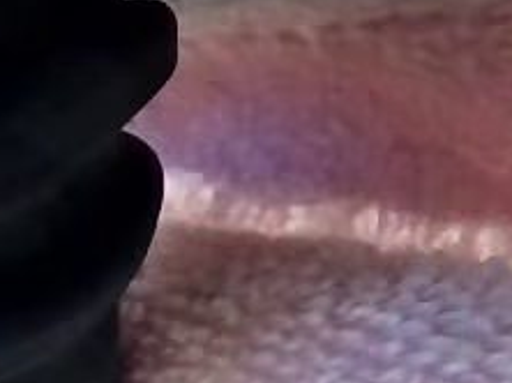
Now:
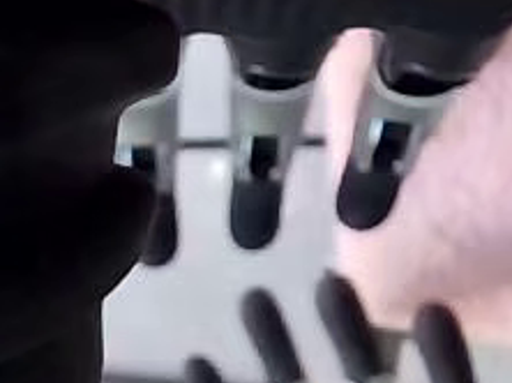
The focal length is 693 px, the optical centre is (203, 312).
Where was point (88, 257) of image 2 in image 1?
on the gripper
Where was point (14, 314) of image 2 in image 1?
on the gripper
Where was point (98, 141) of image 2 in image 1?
on the gripper
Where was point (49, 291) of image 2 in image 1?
on the gripper
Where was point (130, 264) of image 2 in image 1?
on the gripper
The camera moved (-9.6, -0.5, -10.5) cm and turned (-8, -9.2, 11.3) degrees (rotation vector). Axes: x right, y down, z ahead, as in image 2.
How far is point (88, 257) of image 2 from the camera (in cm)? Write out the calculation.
In image 1: it moves with the camera, so can't triangulate
Depth by eye ≈ 6.5 cm
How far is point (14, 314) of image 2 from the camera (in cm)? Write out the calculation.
In image 1: it moves with the camera, so can't triangulate
Depth by eye ≈ 6.1 cm
